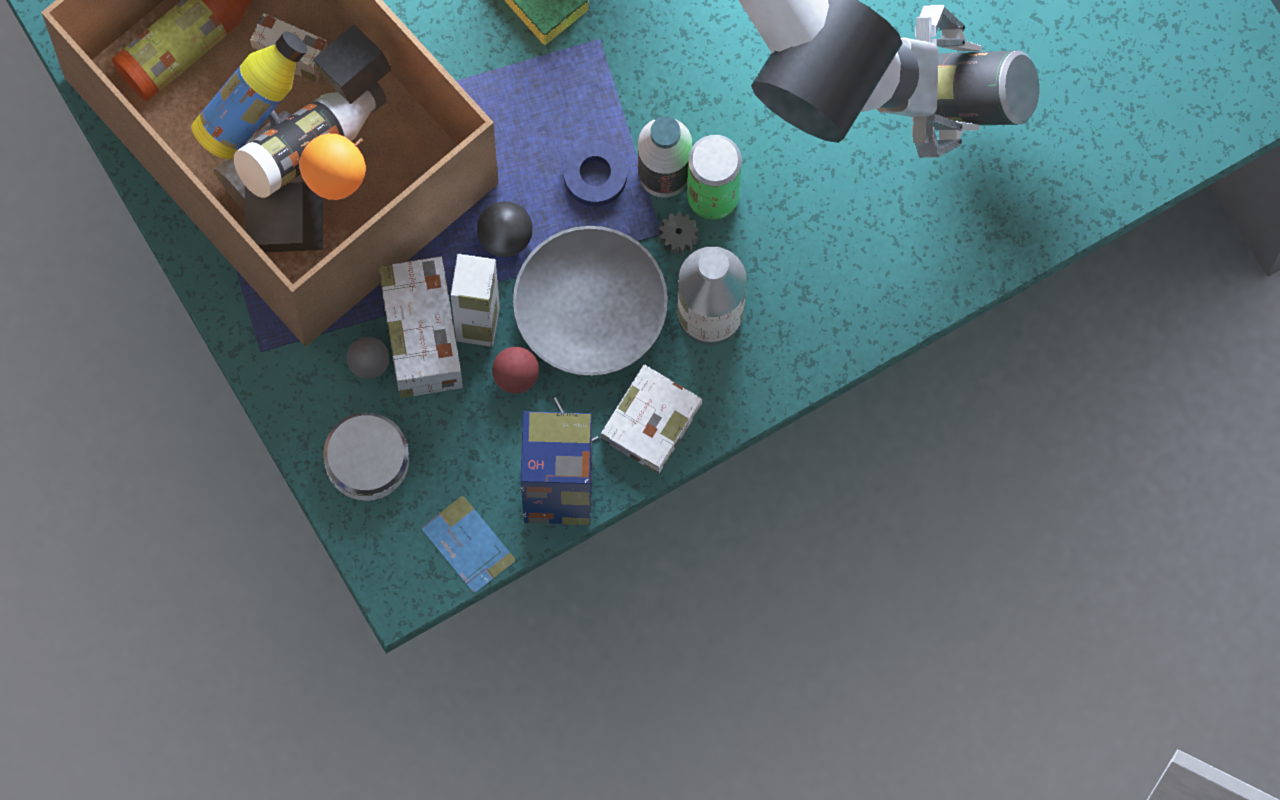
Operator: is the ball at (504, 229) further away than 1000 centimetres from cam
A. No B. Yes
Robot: A. No
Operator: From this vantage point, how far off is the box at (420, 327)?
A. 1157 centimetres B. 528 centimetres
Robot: B. 528 centimetres
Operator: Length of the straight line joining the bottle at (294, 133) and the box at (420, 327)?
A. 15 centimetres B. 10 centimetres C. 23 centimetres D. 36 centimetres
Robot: C. 23 centimetres
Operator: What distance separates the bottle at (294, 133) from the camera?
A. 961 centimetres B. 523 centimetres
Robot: B. 523 centimetres
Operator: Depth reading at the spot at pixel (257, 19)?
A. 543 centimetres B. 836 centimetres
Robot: A. 543 centimetres
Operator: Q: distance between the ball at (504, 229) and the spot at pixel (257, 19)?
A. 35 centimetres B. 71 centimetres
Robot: A. 35 centimetres
